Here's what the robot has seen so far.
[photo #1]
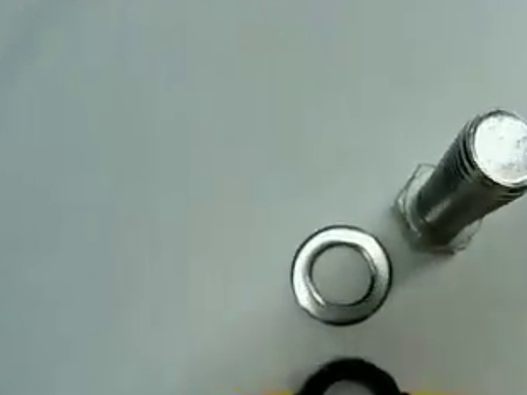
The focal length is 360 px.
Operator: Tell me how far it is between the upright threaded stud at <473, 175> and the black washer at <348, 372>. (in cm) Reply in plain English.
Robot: The straight-line distance between the upright threaded stud at <473, 175> and the black washer at <348, 372> is 8.4 centimetres.
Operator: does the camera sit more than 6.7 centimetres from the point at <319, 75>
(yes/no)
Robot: Yes.
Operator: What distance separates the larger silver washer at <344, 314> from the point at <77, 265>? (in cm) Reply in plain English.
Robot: Measured point to point, the larger silver washer at <344, 314> and the point at <77, 265> are 12.6 centimetres apart.
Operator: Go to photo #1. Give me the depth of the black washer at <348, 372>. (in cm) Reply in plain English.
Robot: Looking through the camera, the black washer at <348, 372> is about 11.3 centimetres away.
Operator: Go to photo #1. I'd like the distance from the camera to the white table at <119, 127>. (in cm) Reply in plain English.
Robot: In camera coordinates, the white table at <119, 127> has a depth of 16.8 centimetres.
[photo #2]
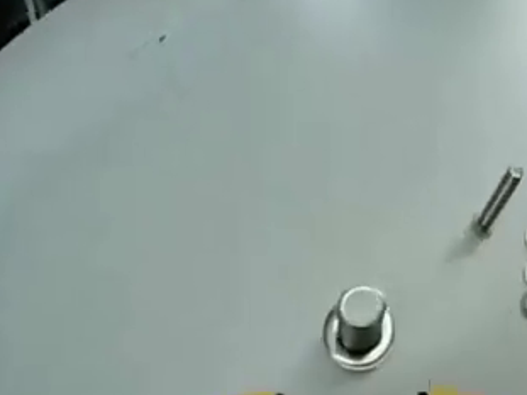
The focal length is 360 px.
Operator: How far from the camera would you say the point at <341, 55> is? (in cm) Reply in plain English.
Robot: Seen from the camera, the point at <341, 55> lies at a depth of 32.8 centimetres.
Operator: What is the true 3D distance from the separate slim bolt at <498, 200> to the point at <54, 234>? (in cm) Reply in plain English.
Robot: In the real scene, the separate slim bolt at <498, 200> and the point at <54, 234> are separated by 33.5 centimetres, point to point.
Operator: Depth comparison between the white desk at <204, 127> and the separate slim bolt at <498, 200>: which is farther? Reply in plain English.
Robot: Between the white desk at <204, 127> and the separate slim bolt at <498, 200>, the object deeper in the scene is the white desk.
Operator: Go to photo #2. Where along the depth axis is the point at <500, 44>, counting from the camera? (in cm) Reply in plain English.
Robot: The picture puts the point at <500, 44> at a depth of 31.2 centimetres.
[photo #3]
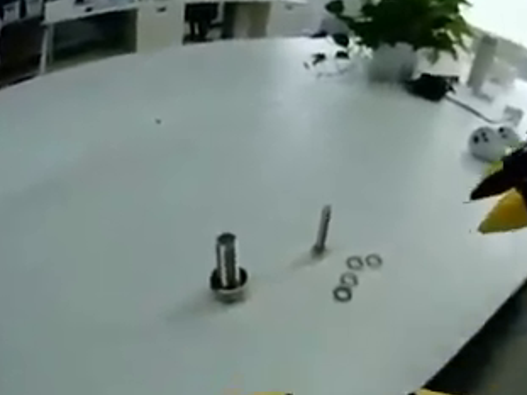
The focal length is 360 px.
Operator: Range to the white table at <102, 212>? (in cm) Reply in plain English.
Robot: The white table at <102, 212> lies at roughly 43.2 centimetres from the camera.
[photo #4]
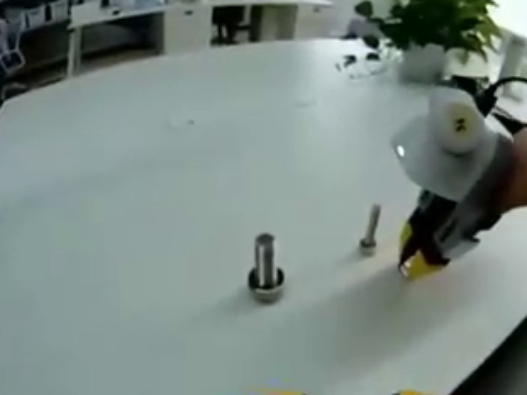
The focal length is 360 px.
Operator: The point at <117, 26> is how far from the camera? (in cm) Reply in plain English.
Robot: The distance between the lens and the point at <117, 26> is 461.7 centimetres.
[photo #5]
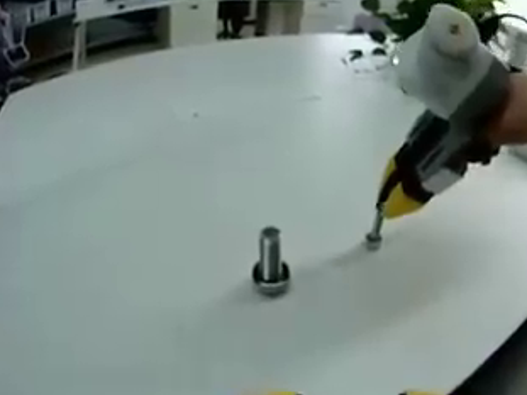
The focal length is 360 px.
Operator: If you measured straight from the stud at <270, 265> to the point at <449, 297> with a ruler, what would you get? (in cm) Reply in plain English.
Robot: The segment joining the stud at <270, 265> and the point at <449, 297> has a length of 18.8 centimetres.
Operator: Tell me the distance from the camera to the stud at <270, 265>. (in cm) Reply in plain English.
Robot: The picture puts the stud at <270, 265> at a depth of 31.8 centimetres.
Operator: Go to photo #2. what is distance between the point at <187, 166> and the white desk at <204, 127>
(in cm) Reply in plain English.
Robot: The straight-line distance between the point at <187, 166> and the white desk at <204, 127> is 4.2 centimetres.
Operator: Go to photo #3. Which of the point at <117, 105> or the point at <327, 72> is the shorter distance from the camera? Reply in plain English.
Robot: Looking at the point at <117, 105> and the point at <327, 72>, the camera sits closer to the point at <117, 105>.
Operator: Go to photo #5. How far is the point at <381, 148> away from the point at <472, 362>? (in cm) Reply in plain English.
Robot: The segment joining the point at <381, 148> and the point at <472, 362> has a length of 38.8 centimetres.
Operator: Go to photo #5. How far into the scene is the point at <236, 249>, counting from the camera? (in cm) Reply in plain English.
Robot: In camera coordinates, the point at <236, 249> has a depth of 38.4 centimetres.
